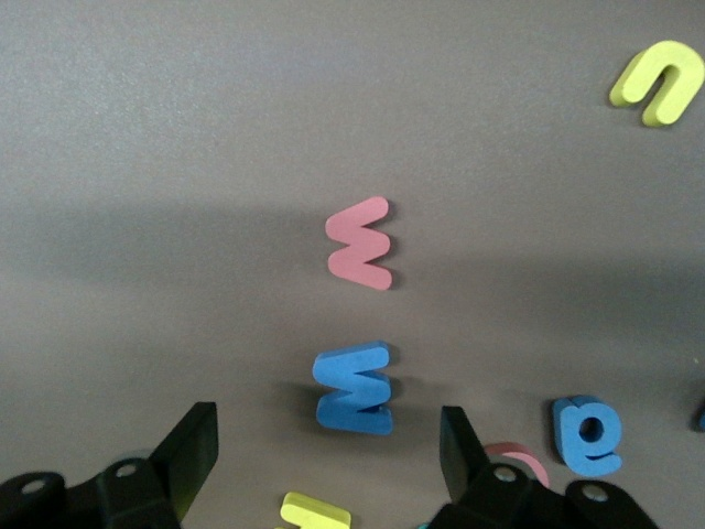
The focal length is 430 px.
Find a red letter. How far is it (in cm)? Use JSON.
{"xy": [360, 244], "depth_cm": 16.2}
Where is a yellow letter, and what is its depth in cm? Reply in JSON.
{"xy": [668, 56], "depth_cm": 14.7}
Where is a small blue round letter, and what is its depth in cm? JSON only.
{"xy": [589, 435], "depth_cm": 17.5}
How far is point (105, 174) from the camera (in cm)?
17.0
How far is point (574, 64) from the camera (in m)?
0.154
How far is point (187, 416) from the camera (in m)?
0.145
